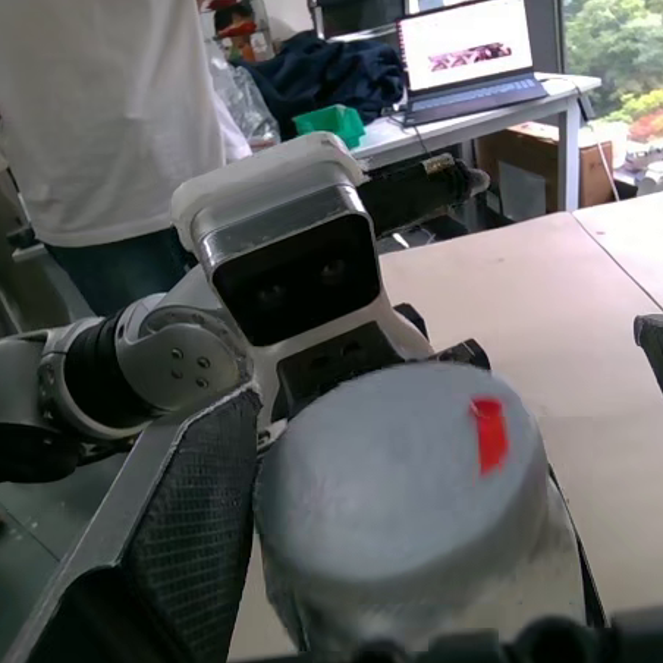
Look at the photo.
breadth of the lid at [402, 480] (cm): 4.6
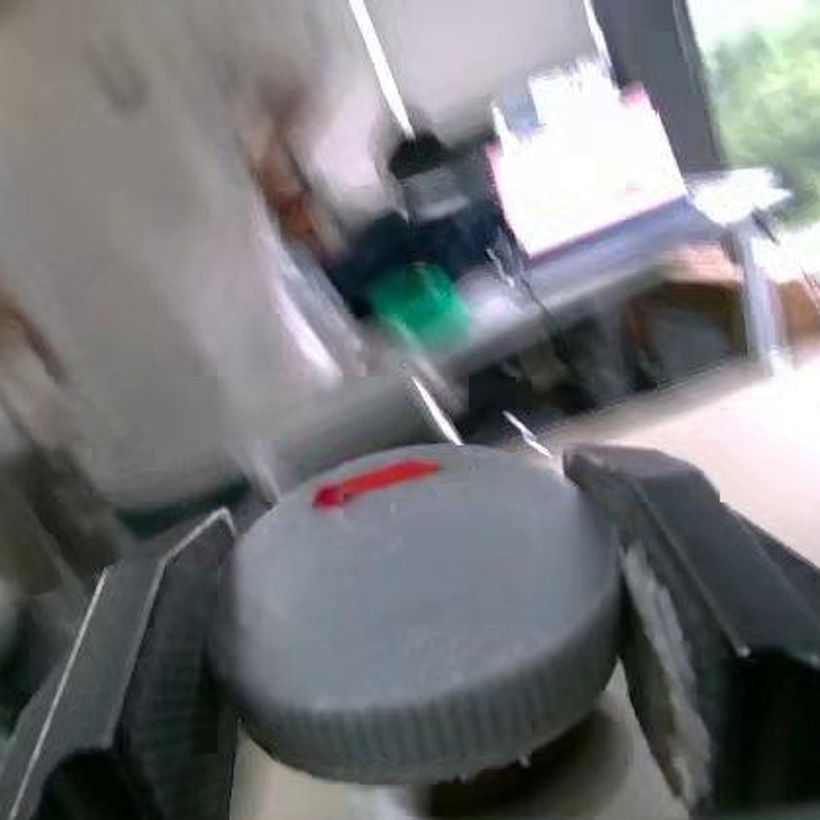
breadth of the round grey lid at [420, 599] (cm): 4.1
